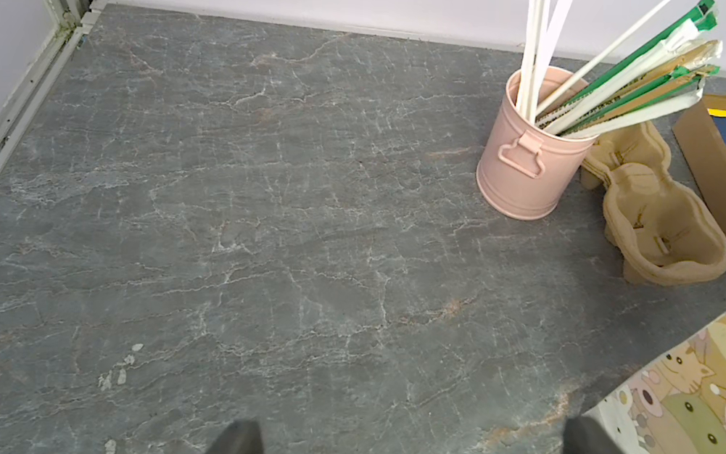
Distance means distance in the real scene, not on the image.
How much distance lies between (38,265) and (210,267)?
0.445ft

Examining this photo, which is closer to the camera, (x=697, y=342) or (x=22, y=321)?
(x=697, y=342)

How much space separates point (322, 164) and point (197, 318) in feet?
0.60

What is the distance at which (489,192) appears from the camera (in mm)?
495

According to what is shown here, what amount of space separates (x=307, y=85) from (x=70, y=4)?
0.33 meters

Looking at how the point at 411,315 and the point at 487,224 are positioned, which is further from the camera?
the point at 487,224

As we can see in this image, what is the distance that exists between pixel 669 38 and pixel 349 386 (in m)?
0.36

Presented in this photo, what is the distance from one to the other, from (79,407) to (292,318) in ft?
0.52

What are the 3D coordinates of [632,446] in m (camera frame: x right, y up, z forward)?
(0.189, -0.141, 0.343)

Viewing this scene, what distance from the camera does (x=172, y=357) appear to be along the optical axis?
0.40 m

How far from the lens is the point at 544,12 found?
0.41m

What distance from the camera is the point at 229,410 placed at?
1.270 feet

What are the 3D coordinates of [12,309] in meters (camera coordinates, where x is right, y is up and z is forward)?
(-0.270, -0.057, 0.415)

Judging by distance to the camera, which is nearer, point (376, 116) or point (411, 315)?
point (411, 315)

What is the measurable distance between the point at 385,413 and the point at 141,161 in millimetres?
323

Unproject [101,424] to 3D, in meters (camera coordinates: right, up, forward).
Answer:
(-0.181, -0.127, 0.377)

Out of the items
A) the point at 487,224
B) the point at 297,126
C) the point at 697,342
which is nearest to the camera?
the point at 697,342

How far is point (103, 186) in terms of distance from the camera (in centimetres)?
47.9

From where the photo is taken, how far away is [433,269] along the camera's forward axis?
45.9 cm

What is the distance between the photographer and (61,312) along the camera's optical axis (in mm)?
416

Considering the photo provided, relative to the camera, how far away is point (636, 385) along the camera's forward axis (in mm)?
327

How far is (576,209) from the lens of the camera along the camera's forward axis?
50.8 centimetres

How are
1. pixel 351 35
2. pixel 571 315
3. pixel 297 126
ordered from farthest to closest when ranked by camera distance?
1. pixel 351 35
2. pixel 297 126
3. pixel 571 315
